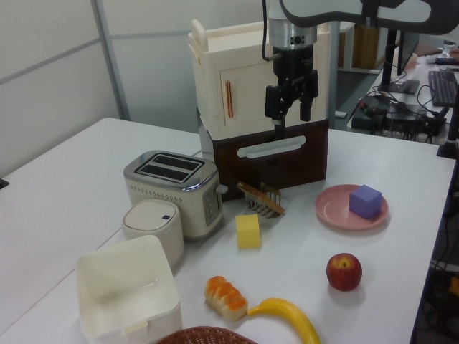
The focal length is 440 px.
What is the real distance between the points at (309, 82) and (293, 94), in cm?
8.4
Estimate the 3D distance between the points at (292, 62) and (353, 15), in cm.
19.4
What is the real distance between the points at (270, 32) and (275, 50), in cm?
3.6
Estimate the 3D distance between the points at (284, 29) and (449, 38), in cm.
27.5
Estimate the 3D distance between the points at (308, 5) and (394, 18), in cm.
12.2
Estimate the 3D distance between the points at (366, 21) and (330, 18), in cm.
5.2
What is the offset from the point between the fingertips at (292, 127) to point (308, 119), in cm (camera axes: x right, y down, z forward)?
3.4, -1.9, 2.1
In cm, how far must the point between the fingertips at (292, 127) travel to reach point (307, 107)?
5.3
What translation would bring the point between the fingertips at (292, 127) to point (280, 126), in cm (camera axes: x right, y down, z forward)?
-3.2, 0.4, -5.0
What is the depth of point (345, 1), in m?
0.607
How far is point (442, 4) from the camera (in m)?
0.554
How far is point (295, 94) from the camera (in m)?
0.835
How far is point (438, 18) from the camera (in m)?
0.563
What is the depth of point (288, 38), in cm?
77.0
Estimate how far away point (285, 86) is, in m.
0.818
